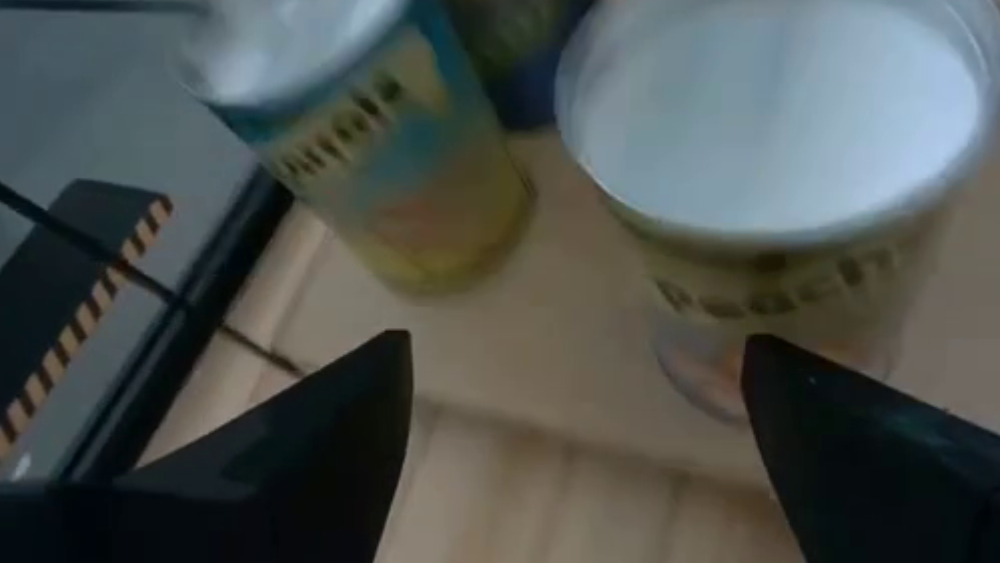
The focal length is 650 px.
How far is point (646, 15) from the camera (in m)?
0.116
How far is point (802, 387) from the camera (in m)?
0.088
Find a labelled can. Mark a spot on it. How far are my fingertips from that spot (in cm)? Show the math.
Where the fingertips would meet: pixel (594, 370), depth ≈ 11.0 cm
Labelled can: pixel (325, 67), depth ≈ 14.0 cm
Ahead = object depth - fingertip depth = 14.0 - 11.0 = 3.0 cm
Right of the fingertips ≈ -5.5 cm
Down from the fingertips ≈ -6.0 cm
Distance = sqrt(ahead^2 + right^2 + down^2) = sqrt(3.0^2 + (-5.5)^2 + (-6.0)^2) = 8.7 cm
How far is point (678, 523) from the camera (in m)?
0.201
